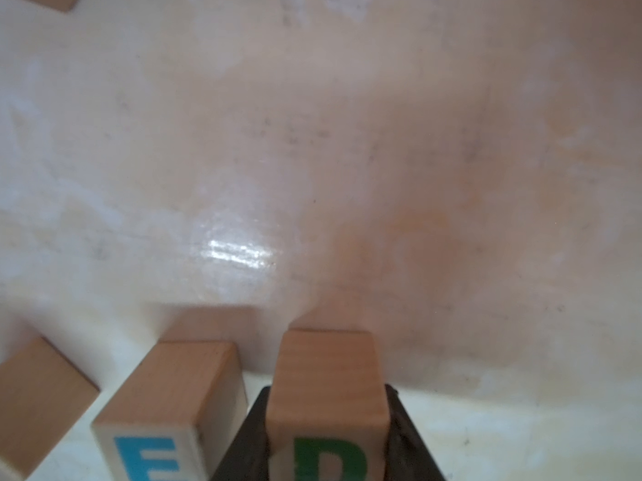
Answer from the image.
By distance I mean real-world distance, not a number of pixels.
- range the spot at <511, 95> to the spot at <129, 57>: 95 millimeters
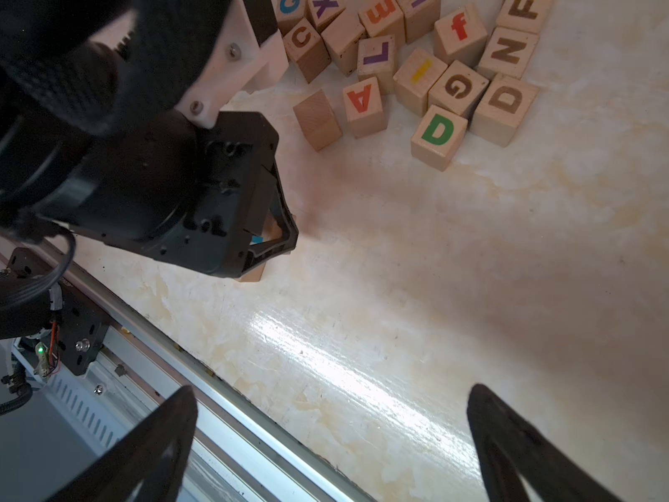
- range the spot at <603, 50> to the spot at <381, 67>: 160 millimeters
